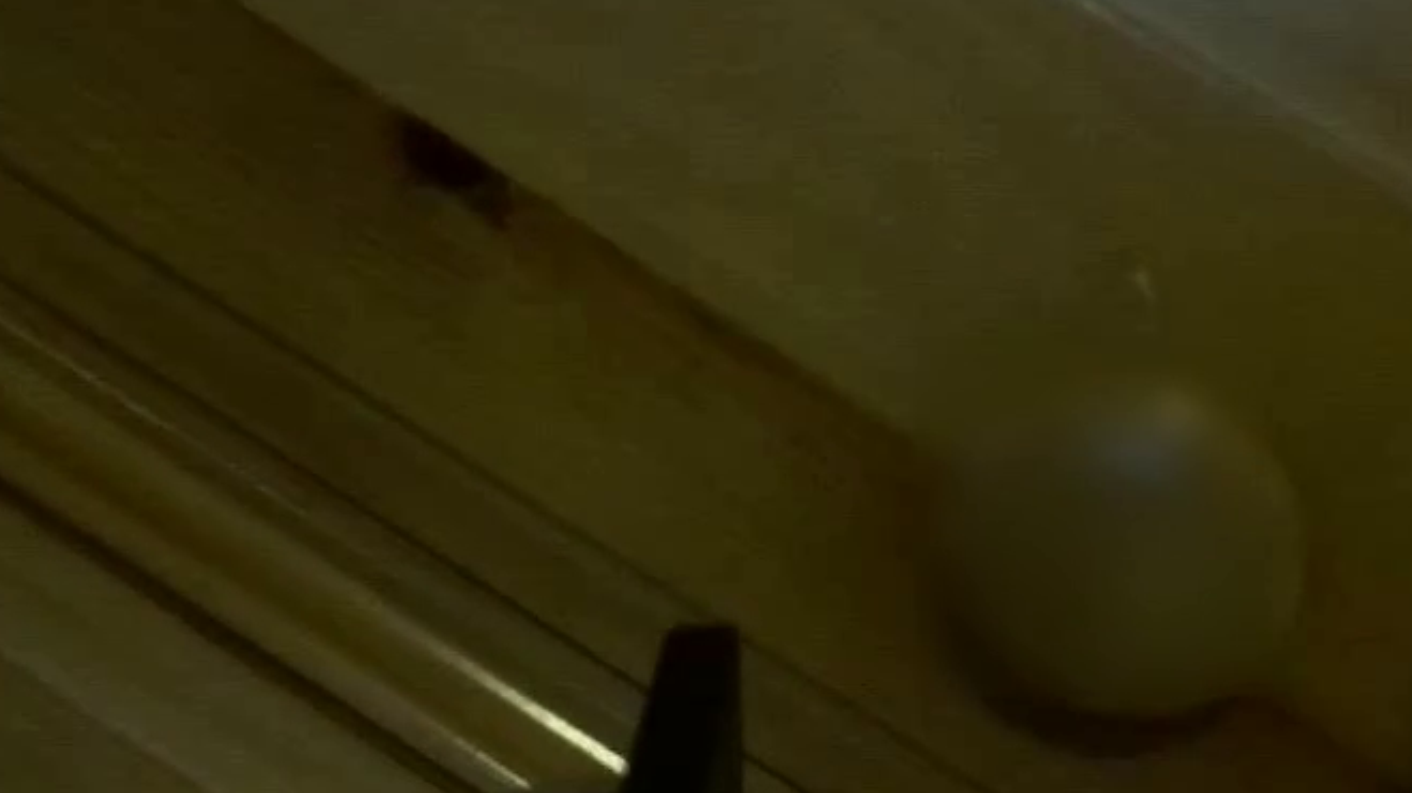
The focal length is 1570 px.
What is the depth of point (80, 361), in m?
0.243
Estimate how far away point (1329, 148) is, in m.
0.178
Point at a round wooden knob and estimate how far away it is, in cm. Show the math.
Position in the image: (1123, 541)
Opposite edges: (948, 592), (1300, 517)
Apparent size = sqrt((1300 - 948)**2 + (592 - 517)**2) = 360 px
Real size ~ 4.7 cm
Depth = focal length * real size / apparent size = 1570 * 4.7 / 360 = 20.5 cm
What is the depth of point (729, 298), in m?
0.206
